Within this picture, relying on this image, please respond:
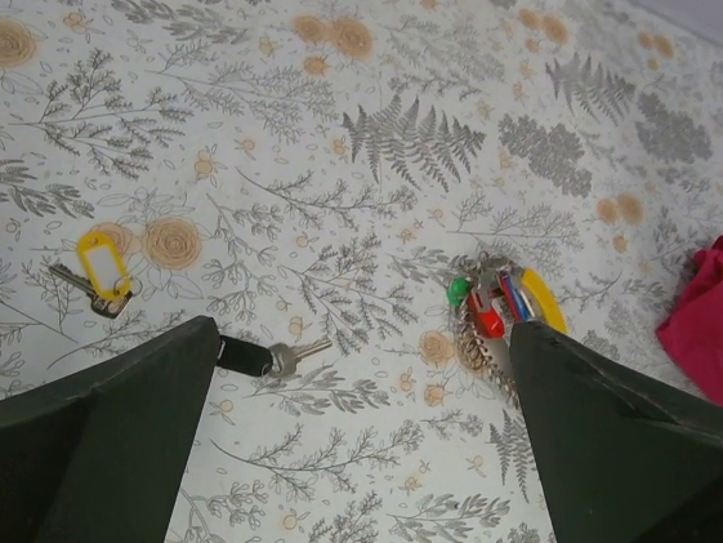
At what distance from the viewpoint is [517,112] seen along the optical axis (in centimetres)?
53.6

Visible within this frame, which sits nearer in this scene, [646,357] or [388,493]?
[388,493]

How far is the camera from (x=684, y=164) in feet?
2.086

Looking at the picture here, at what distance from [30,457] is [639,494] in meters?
0.093

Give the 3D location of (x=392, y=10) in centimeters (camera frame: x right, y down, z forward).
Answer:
(3.2, -26.5, 50.4)

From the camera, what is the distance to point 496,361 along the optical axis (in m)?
0.437

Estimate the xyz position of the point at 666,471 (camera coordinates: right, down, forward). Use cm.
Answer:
(4.5, 3.0, 7.3)

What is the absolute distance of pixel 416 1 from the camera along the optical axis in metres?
0.521

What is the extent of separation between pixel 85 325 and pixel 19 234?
7.2cm

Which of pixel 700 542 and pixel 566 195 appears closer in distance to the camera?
pixel 700 542

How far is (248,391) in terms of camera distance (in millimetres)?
352

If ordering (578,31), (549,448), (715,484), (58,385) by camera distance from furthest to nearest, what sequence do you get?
(578,31) > (549,448) > (58,385) > (715,484)

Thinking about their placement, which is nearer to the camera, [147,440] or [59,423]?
[59,423]

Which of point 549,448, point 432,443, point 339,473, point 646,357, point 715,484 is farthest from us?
point 646,357

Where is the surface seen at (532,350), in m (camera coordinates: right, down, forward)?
(0.046, 0.021, 0.134)

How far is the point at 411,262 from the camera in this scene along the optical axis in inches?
17.00

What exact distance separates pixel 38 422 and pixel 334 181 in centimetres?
36.5

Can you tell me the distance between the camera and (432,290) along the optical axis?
0.433m

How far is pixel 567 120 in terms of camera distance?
22.24 inches

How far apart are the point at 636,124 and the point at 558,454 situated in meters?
0.628

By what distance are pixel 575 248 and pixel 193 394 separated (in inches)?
18.49

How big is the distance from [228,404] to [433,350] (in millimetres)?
170

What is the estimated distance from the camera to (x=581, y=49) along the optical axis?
2.013 ft
